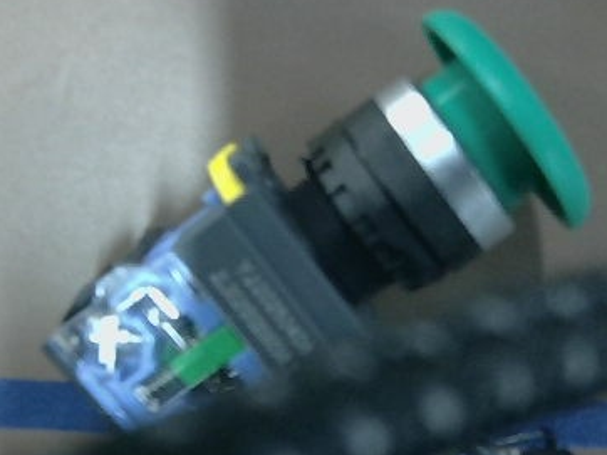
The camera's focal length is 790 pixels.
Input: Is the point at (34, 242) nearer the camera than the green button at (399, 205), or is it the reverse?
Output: The green button at (399, 205).
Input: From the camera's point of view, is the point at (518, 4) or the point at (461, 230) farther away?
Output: The point at (518, 4).
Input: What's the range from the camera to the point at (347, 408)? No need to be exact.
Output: Around 12 centimeters.
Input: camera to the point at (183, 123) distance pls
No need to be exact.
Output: Around 15 centimeters.
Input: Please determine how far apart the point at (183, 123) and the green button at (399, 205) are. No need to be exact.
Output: Around 5 centimeters.
